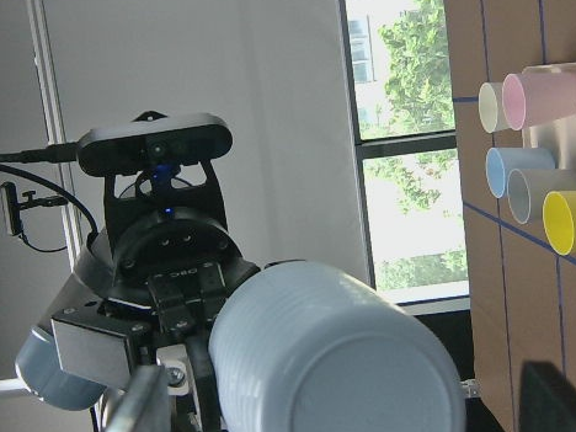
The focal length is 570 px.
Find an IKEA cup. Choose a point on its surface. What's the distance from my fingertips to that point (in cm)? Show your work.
Where the fingertips would meet: pixel (341, 378), depth ≈ 16.0 cm
IKEA cup: pixel (501, 159), depth ≈ 87.1 cm
Forward = object depth - fingertip depth = 87.1 - 16.0 = 71.1 cm
Right of the fingertips ≈ 29.4 cm
Down from the fingertips ≈ -6.9 cm
Distance = √(forward² + right² + down²) = √(71.1² + 29.4² + (-6.9)²) = 77.2 cm
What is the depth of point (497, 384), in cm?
127.6
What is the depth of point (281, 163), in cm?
234.2
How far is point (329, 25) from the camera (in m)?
2.260
